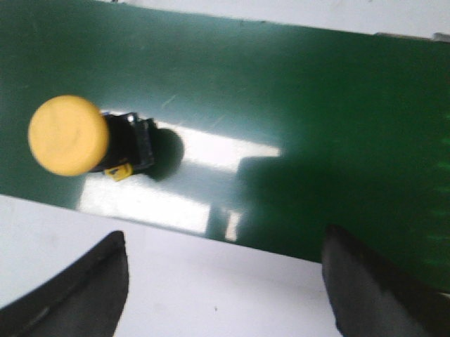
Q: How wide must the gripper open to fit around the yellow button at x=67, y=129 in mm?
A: 36 millimeters
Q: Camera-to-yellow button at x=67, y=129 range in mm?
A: 151 millimeters
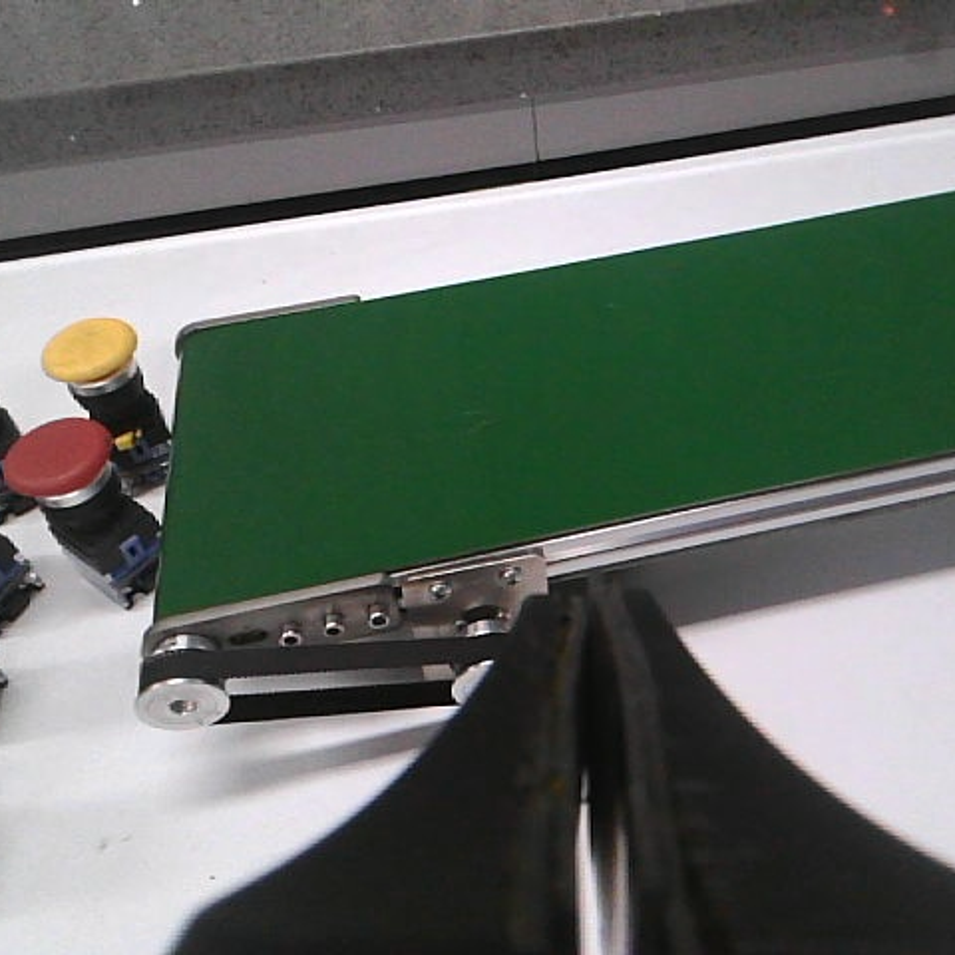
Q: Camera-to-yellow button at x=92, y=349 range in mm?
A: 408 millimeters
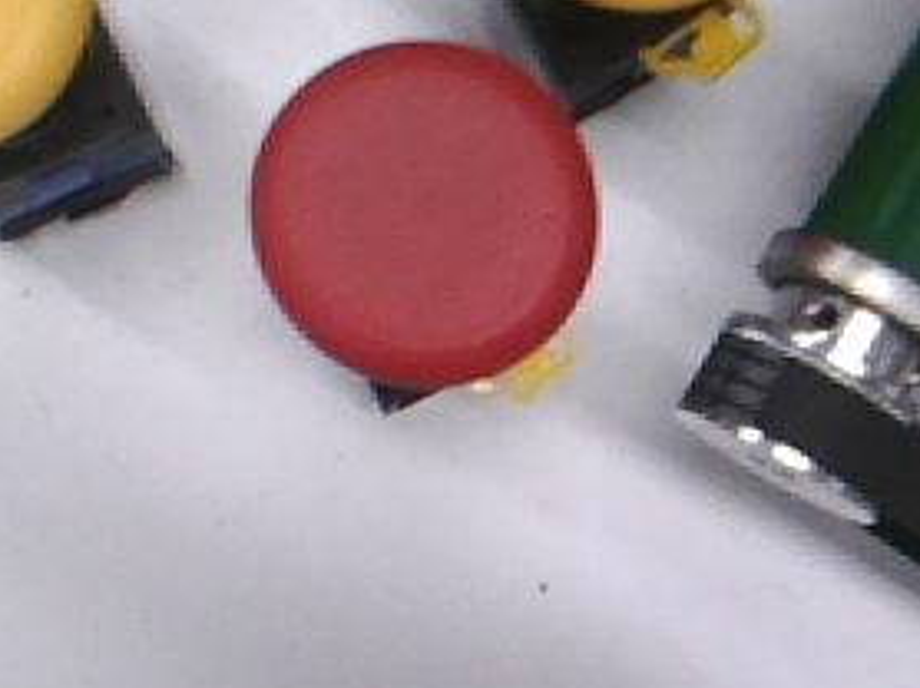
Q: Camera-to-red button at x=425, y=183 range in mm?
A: 175 millimeters
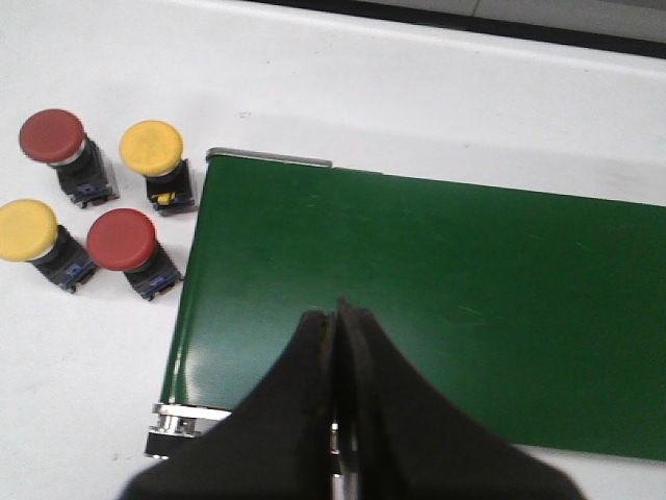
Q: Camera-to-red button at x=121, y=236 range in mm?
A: 293 millimeters
